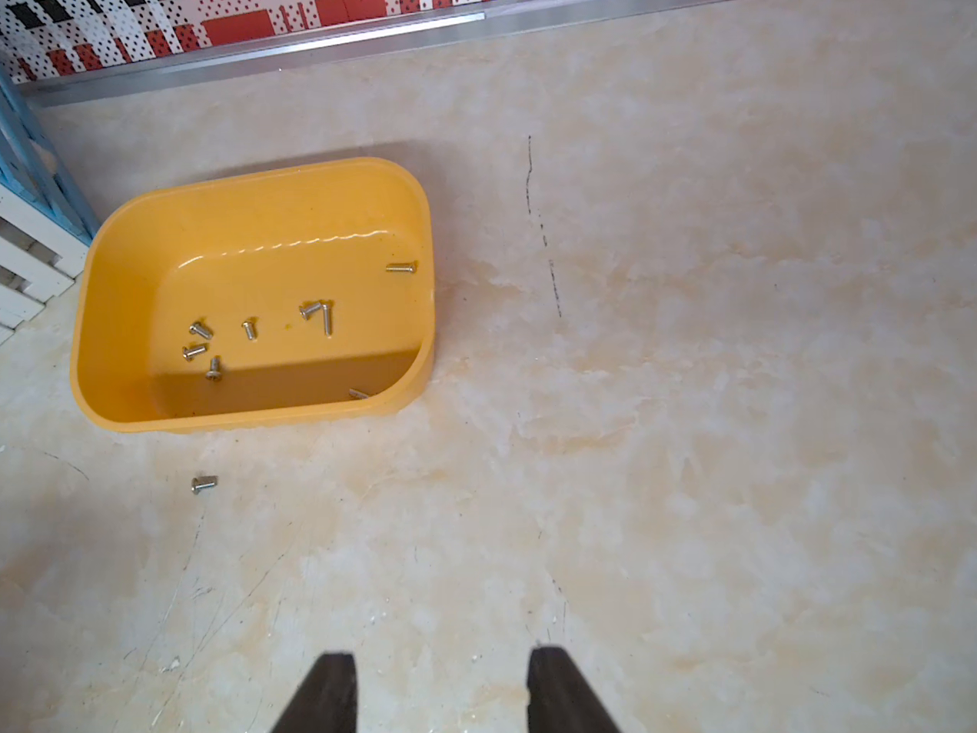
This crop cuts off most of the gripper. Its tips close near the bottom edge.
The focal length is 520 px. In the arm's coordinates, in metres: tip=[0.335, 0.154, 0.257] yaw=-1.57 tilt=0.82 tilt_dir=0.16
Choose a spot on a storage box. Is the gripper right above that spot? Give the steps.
Storage box: at (114, 328)
Going straight down, the gripper lands at: (499, 624)
Error right in the picture: about -0.269 m
Error up in the picture: about 0.183 m
Picture right, in the arm's axes = (cos(yaw), sin(yaw)) = (cos(-1.57), sin(-1.57)) = (0.001, -1.000)
Picture up, in the arm's axes = (-sin(yaw), cos(yaw)) = (1.000, 0.001)
Move = error right * picture right + error up * picture up = -0.269 * (0.001, -1.000) + 0.183 * (1.000, 0.001) = (0.183, 0.269) m
Target = tip + move = (0.335, 0.154) + (0.183, 0.269) = (0.518, 0.423) m
Length of the move = sqrt(0.183^2 + 0.269^2) = 0.325 m
Lined up (within 0.02 m)? 0.325 >= 0.02, so no
